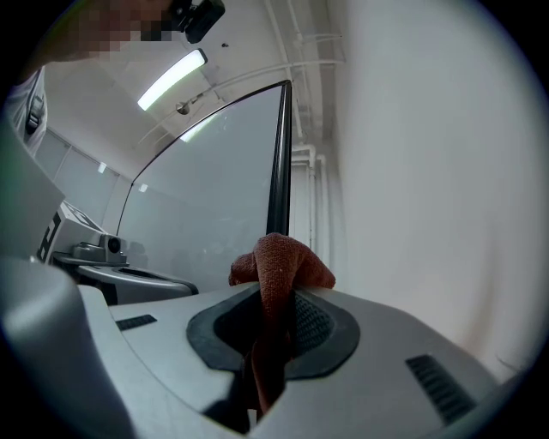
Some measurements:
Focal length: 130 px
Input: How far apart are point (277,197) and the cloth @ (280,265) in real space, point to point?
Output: Best guess: 2.8in.
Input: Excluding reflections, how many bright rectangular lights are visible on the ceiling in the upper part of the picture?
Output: One
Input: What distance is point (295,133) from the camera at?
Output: Point (295,133) sits about 81.4in away.
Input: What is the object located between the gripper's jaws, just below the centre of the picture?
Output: A reddish-brown cloth
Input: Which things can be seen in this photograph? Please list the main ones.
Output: Reddish-brown cloth, gripper, black-framed panel, ceiling light, white pipes, white wall
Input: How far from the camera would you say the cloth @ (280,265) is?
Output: Roughly 3.4in.
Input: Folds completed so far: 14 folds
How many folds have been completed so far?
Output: So far, 14 folds have been completed.
